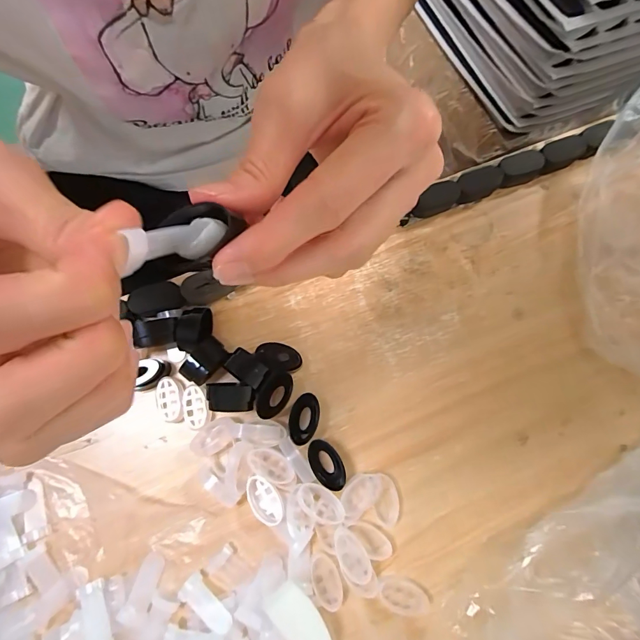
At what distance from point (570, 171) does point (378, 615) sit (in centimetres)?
36.8

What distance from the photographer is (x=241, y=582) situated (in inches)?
9.60

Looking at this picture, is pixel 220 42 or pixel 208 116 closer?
pixel 220 42

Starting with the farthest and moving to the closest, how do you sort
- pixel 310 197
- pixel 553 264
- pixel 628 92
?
pixel 628 92 → pixel 553 264 → pixel 310 197

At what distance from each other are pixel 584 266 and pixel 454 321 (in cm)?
11.1

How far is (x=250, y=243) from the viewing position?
0.403ft

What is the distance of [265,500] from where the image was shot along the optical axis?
0.254 metres

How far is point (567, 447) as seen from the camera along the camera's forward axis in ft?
0.875

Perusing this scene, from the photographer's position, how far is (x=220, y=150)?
318 mm

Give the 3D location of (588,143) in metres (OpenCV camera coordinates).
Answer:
(0.218, -0.144, 0.306)

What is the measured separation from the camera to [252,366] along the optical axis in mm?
267

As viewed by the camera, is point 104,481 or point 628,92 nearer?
point 104,481

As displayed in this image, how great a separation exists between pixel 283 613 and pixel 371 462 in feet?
0.339

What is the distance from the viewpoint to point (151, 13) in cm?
18.4

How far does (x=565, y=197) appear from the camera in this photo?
1.036ft

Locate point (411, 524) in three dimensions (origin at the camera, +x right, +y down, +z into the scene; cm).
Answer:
(6.2, 14.0, 25.6)

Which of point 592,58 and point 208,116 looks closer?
point 208,116

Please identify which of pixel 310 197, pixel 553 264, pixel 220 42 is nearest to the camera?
pixel 310 197

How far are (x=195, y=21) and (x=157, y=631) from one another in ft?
1.147

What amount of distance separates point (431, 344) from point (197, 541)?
0.215m

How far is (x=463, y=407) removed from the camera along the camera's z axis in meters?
0.277

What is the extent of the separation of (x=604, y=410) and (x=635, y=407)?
0.019 m

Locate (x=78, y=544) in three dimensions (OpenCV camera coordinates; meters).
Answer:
(-0.160, 0.148, 0.249)
